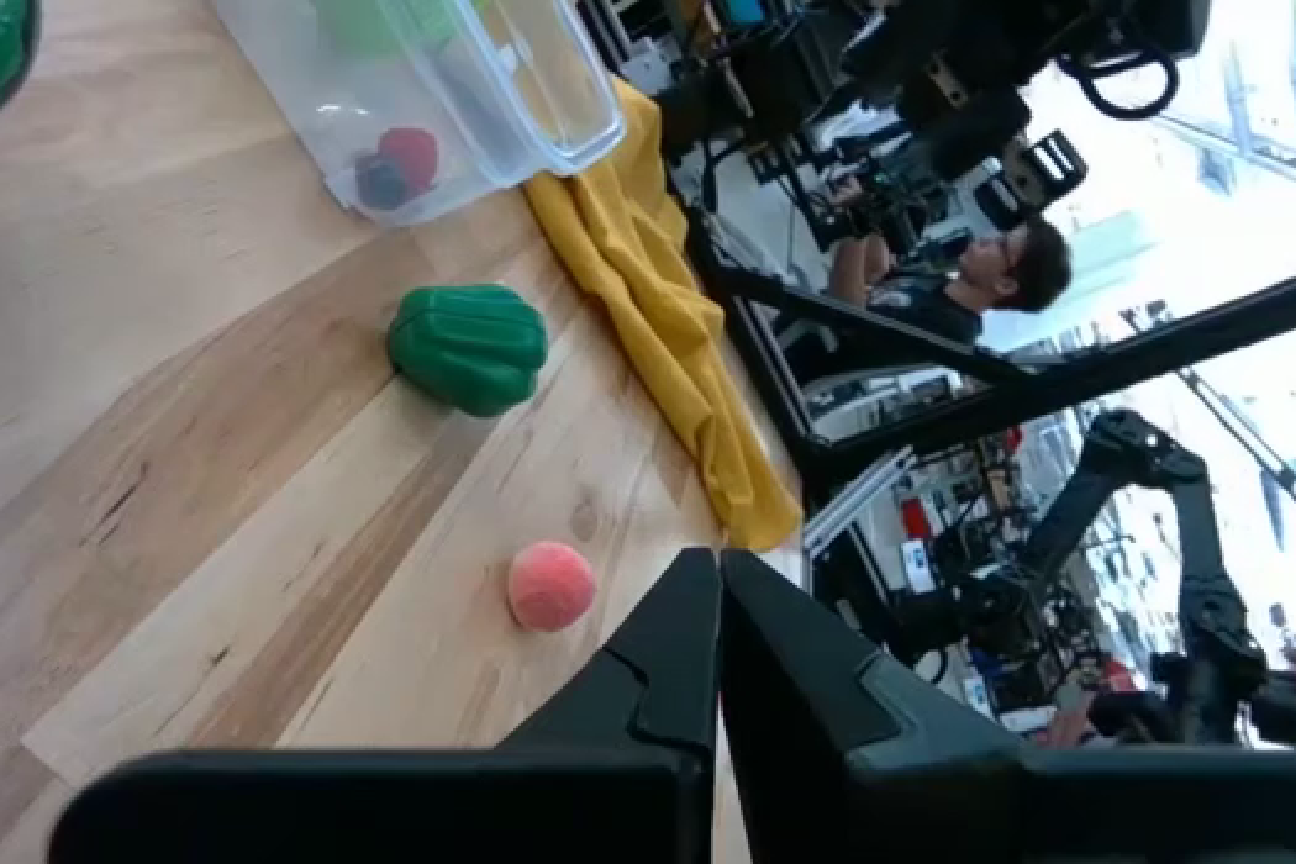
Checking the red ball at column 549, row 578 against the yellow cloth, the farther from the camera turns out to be the yellow cloth.
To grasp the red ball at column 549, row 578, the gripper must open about 0.032 metres.
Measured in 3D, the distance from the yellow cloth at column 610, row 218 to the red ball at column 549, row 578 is 0.282 metres.
